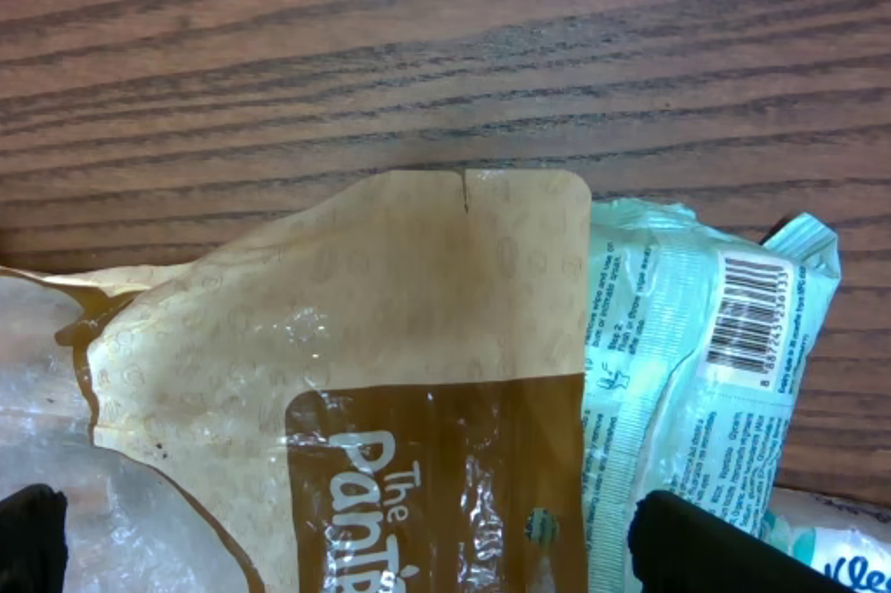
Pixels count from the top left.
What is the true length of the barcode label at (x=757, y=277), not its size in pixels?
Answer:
2.8 centimeters
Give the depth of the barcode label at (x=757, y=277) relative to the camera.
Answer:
12.0 centimeters
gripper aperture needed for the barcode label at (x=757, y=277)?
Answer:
1.5 centimeters
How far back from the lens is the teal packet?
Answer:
12.1 centimeters
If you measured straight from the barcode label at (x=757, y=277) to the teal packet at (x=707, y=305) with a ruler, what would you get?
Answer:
1.2 centimeters
